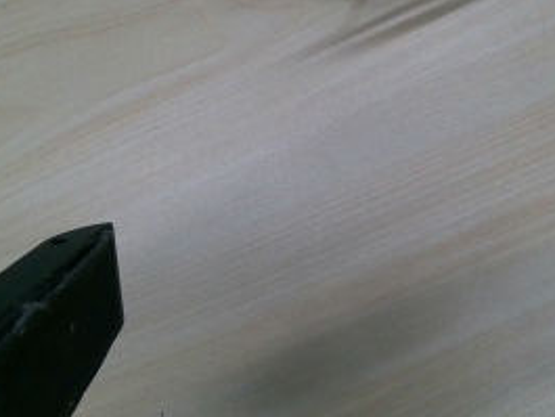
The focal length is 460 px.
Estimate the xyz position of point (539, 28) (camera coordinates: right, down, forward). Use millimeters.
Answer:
(93, -64, 156)

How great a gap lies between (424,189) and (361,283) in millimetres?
37

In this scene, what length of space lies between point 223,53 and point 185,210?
0.061 m

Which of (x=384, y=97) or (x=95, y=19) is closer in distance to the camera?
(x=384, y=97)

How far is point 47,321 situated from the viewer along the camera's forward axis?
7.0 centimetres

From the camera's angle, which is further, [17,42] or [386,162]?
[17,42]

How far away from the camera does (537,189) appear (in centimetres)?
14.1

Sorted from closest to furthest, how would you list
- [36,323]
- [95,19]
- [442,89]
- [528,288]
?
1. [36,323]
2. [528,288]
3. [442,89]
4. [95,19]

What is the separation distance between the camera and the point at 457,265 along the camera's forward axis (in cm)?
13.8

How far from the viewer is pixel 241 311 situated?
143mm

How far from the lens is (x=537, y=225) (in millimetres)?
138

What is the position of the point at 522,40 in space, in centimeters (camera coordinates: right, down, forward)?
(8.6, -5.9, 15.6)

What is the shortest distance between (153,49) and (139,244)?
75 mm

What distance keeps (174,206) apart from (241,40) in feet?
0.219

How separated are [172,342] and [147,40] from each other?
11.2cm

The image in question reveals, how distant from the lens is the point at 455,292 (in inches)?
5.34

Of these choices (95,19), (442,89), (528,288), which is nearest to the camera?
(528,288)

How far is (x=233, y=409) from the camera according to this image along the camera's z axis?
13.5 centimetres

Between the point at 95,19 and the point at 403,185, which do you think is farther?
the point at 95,19

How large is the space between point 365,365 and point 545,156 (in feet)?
0.292

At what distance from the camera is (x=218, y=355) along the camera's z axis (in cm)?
14.0

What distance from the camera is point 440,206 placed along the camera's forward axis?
143 millimetres

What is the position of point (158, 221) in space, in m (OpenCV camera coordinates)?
(-0.040, 0.004, 0.155)
